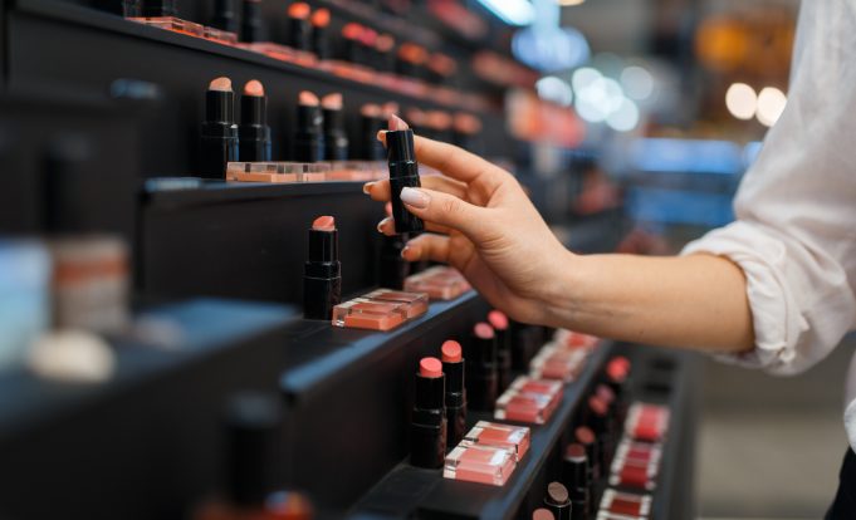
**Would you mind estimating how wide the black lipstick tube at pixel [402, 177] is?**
17 millimetres

